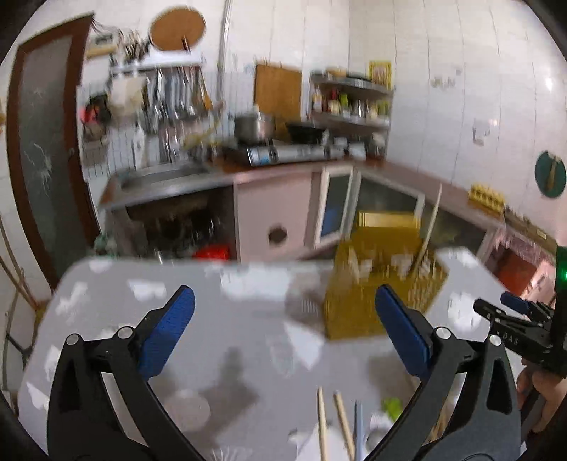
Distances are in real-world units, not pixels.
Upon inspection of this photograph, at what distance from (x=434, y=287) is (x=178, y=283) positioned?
408mm

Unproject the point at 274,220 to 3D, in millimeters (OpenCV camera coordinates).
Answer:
(-53, -31, 1290)

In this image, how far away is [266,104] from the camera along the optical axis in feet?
4.726

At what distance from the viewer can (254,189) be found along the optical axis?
109.5cm

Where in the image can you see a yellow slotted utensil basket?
(378, 281)

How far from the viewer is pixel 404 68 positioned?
131.8 cm

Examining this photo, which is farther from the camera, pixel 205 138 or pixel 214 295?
pixel 205 138

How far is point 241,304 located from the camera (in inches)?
12.92

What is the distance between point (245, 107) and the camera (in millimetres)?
1382

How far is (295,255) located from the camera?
5.016ft

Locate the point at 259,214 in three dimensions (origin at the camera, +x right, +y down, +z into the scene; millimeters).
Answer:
(-130, -63, 1190)

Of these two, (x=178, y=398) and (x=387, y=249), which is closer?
(x=178, y=398)

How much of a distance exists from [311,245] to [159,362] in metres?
1.524

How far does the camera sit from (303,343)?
277 mm

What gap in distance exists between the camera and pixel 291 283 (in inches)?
14.79

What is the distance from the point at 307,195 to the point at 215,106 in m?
0.834

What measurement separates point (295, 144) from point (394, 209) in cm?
77.7

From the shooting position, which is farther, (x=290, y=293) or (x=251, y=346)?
(x=290, y=293)
